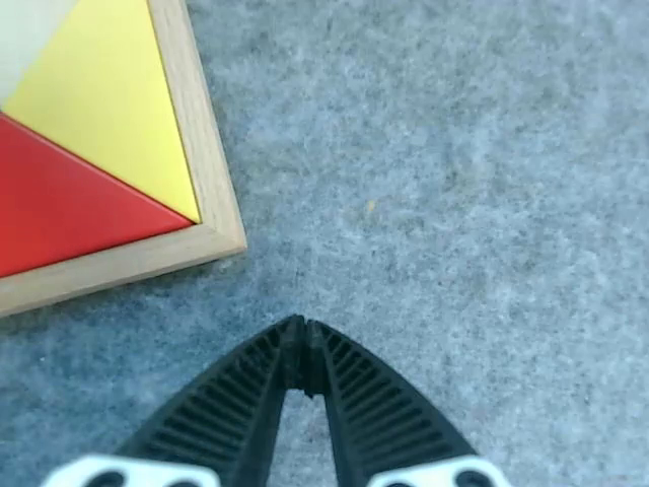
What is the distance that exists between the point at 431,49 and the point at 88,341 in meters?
0.140

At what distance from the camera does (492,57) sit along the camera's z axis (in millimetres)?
149

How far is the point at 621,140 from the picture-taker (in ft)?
0.478

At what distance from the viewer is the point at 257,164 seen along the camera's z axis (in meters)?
0.143

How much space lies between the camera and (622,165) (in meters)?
0.144

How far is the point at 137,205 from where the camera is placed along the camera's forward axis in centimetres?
13.1

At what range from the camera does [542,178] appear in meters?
0.144

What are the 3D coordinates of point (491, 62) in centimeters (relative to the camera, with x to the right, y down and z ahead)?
(5.0, -5.9, 14.9)

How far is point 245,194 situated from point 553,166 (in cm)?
9.7

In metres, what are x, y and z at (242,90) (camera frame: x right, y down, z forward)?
(-0.030, -0.049, 0.147)

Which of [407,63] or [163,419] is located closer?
[163,419]

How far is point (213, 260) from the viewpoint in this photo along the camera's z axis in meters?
0.138

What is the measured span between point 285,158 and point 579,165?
92 millimetres

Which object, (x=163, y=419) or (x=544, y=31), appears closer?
(x=163, y=419)

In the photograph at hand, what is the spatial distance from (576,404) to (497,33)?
11.8cm

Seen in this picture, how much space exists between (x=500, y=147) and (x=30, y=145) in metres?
0.141

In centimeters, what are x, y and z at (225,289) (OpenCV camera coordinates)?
(-3.3, 1.4, 13.8)

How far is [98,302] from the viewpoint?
137mm

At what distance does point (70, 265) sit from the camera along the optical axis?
5.10 inches

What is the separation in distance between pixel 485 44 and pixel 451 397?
11.2 cm
